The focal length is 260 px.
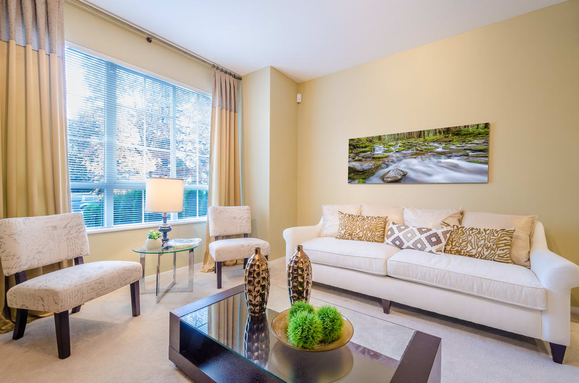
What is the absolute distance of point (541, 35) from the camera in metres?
2.41

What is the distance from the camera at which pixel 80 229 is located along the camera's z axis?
2.17m

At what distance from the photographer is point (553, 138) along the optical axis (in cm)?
237

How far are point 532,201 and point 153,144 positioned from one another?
160 inches

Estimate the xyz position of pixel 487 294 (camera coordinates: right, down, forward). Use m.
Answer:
(1.41, 0.73, 1.81)

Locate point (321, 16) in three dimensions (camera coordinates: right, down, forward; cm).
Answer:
(31, -174, 254)

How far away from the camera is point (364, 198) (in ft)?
11.4

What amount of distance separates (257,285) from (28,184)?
2.11 meters

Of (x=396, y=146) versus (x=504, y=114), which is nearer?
(x=504, y=114)

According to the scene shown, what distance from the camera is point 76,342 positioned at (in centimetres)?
176

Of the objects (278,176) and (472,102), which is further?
(278,176)

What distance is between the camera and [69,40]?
7.82ft

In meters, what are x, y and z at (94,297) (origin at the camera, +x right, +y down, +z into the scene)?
(-1.35, 0.73, 1.77)

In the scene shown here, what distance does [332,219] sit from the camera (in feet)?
10.4

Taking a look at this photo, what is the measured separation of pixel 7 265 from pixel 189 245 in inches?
48.8

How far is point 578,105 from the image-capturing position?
2268 mm

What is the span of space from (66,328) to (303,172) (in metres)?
3.20

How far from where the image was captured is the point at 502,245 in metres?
2.13

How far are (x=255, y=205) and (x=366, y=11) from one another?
104 inches

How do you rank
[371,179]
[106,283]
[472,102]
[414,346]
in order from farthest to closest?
[371,179] → [472,102] → [106,283] → [414,346]

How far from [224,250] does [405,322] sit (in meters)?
1.83

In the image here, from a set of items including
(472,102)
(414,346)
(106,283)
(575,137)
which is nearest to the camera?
(414,346)

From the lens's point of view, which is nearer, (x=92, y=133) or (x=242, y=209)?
(x=92, y=133)
